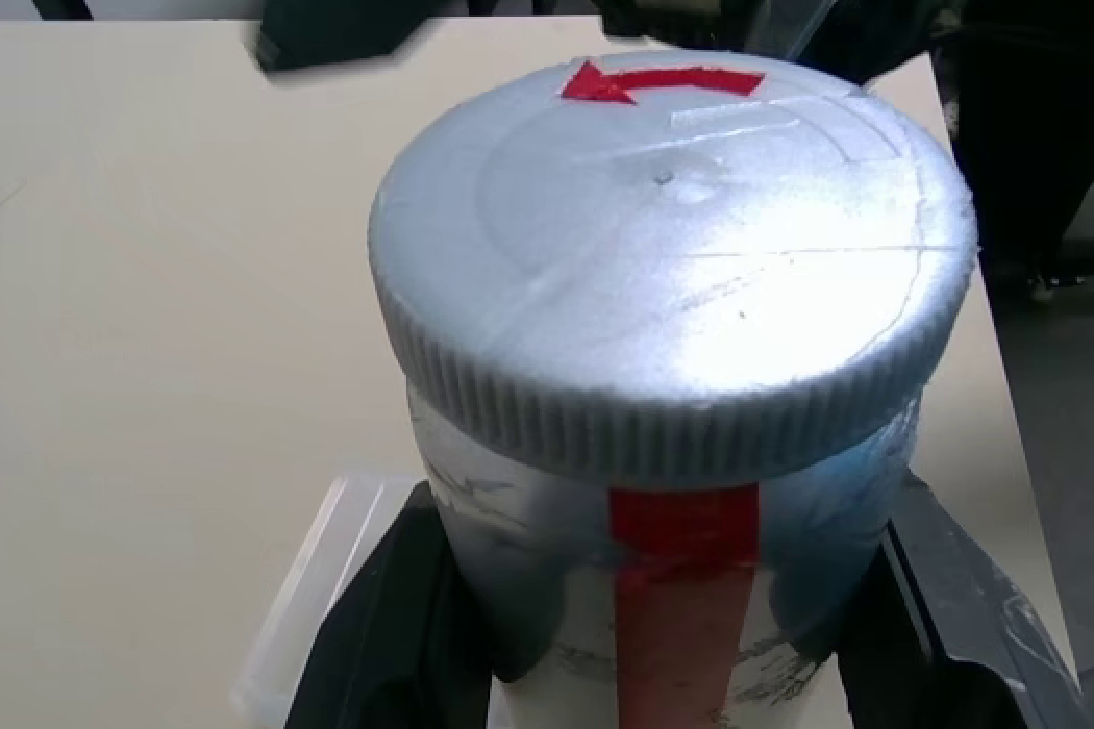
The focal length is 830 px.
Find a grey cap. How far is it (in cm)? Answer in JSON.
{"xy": [665, 269], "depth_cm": 6.8}
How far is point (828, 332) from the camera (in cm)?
6.2
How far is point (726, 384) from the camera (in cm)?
6.0
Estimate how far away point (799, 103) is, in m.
0.083
